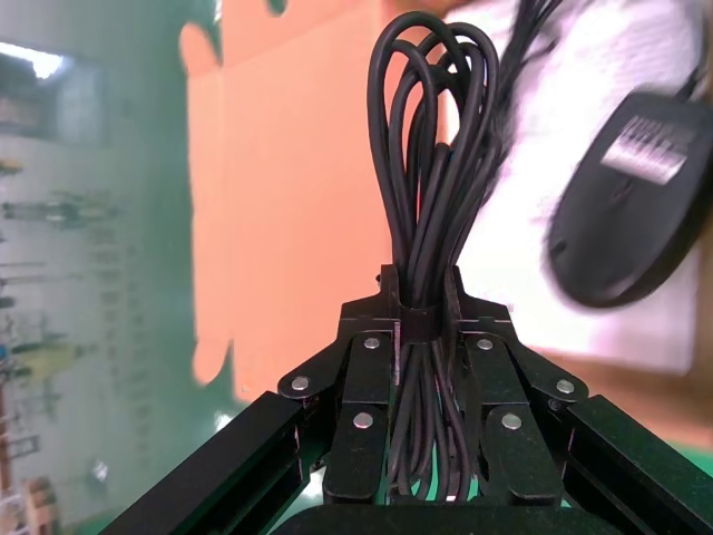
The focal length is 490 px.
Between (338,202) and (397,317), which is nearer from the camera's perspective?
(397,317)

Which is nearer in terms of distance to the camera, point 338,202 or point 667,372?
point 667,372

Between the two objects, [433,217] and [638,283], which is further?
[638,283]

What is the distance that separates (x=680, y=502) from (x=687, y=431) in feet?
0.56

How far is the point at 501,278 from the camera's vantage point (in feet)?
0.90

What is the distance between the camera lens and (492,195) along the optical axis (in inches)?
10.79

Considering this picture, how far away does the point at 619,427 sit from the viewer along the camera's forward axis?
0.300 ft

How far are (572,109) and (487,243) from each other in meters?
0.08

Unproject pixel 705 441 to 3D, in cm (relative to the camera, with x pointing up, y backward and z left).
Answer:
(-7.9, -20.4, -15.7)

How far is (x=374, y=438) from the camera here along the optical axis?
9.1 cm

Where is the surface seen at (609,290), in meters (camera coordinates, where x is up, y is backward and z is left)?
(-0.010, -0.207, -0.113)

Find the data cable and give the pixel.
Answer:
[431, 146]

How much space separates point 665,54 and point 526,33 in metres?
0.07

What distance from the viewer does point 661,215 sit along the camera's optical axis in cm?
18.9

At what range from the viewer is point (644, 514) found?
0.271ft

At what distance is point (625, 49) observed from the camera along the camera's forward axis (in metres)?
0.22

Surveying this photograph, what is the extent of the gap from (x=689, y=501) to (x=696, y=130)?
16.1cm

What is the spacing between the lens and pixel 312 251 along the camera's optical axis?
0.34m
